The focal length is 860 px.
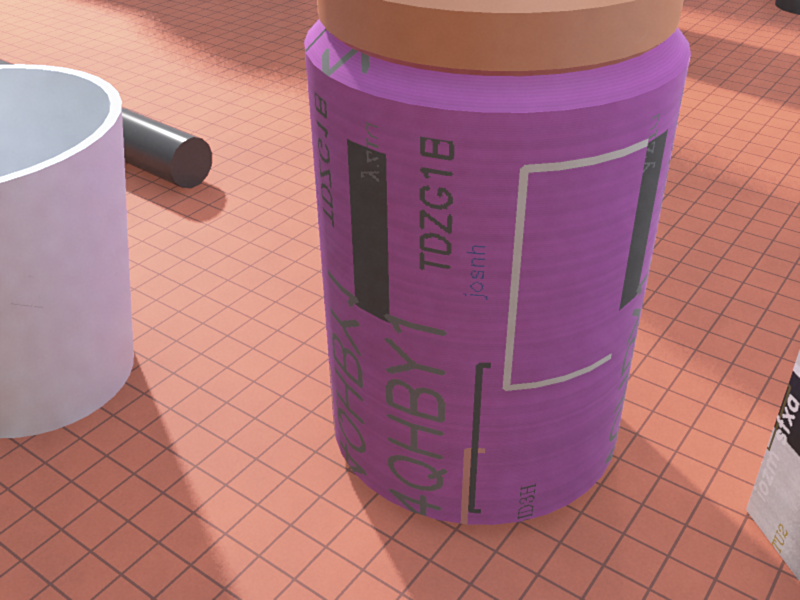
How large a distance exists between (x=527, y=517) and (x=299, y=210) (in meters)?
0.201

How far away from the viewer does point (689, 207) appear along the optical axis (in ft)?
1.272

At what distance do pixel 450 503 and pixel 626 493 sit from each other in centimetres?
5.6

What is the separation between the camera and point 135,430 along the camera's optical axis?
0.900 feet

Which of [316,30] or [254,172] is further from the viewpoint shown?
[254,172]

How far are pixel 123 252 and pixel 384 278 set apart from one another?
11.1cm

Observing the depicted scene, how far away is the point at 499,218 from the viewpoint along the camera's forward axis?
0.585 ft

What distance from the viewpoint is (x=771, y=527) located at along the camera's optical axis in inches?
9.19

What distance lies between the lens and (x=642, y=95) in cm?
17.2

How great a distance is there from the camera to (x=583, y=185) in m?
0.177

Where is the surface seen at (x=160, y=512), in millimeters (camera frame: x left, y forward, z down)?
(69, 247, 61)

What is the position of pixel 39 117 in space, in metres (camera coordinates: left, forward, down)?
(0.120, 0.285, -0.061)

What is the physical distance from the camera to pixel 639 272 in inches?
8.16

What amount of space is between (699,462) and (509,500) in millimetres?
69

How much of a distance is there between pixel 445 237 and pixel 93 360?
0.141m

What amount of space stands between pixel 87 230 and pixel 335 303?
0.078m

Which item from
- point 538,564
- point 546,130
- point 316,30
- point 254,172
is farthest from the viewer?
point 254,172

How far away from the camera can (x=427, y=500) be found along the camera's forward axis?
9.18 inches

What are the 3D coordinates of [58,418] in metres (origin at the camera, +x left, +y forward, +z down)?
(0.109, 0.273, 0.038)

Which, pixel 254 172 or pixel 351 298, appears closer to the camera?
pixel 351 298

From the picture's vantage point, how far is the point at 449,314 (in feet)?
0.639

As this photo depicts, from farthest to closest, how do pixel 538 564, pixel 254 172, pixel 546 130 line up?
pixel 254 172 → pixel 538 564 → pixel 546 130
